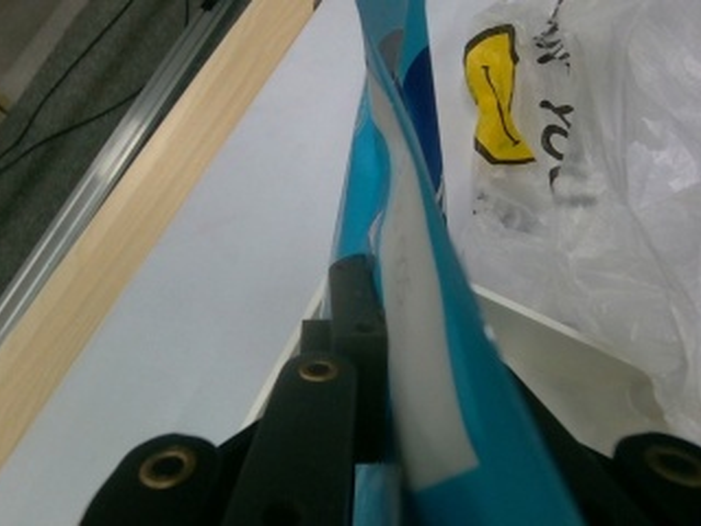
which is nearer, the spot at pixel 607,281 or the spot at pixel 301,310 -> the spot at pixel 607,281
which is nearer, the spot at pixel 187,51 or the spot at pixel 196,178 -> the spot at pixel 196,178
which is nearer, the spot at pixel 546,47 or the spot at pixel 38,106 -> the spot at pixel 546,47
From the camera, how far is the spot at pixel 14,277? -> 109.9 centimetres
how far apart the spot at pixel 14,277 and the spot at pixel 301,310 -> 108.2 centimetres
distance the spot at pixel 607,281 and the spot at pixel 187,51 -> 134.8 centimetres
Measure the spot at pixel 38,106 to the spot at pixel 546,47, straight line. -> 140.8 centimetres
